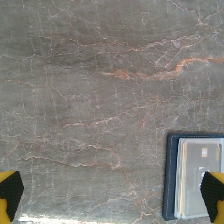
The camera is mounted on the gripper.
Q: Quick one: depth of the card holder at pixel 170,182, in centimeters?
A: 21.7 cm
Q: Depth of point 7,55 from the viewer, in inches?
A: 6.7 in
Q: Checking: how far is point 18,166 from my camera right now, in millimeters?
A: 174 mm
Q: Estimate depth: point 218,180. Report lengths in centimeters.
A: 8.1 cm
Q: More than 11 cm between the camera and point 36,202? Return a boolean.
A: true
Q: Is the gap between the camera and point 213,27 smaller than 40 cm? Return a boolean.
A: true
